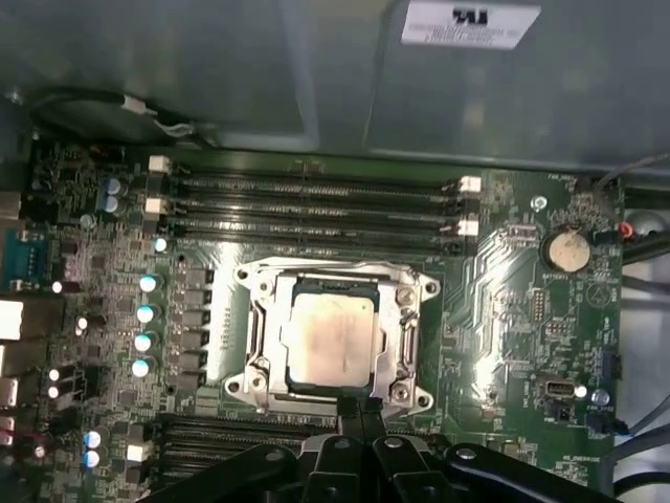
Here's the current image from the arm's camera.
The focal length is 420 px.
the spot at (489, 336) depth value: 20.6 centimeters.
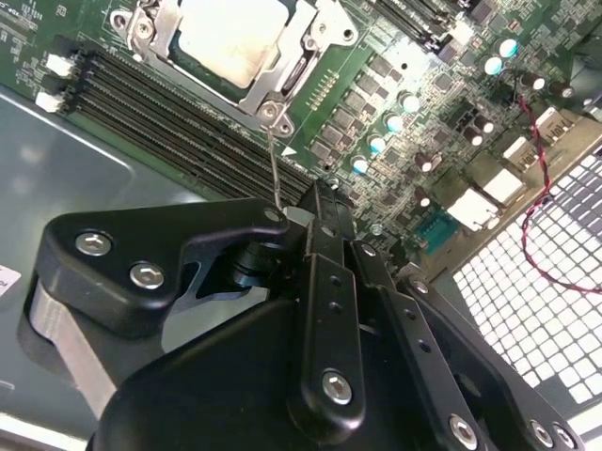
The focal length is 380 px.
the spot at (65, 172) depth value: 20.6 centimeters.
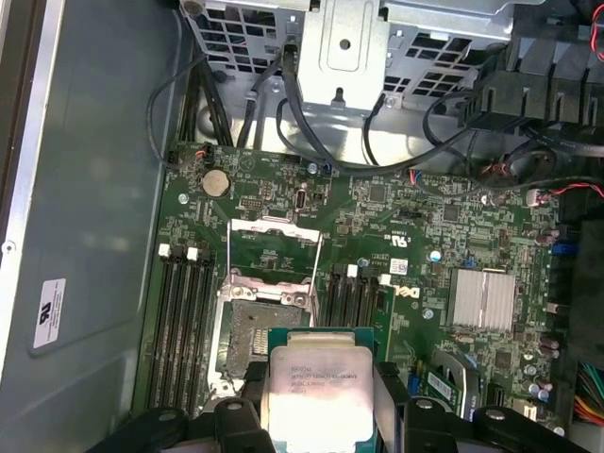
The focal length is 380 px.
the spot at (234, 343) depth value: 27.6 centimeters.
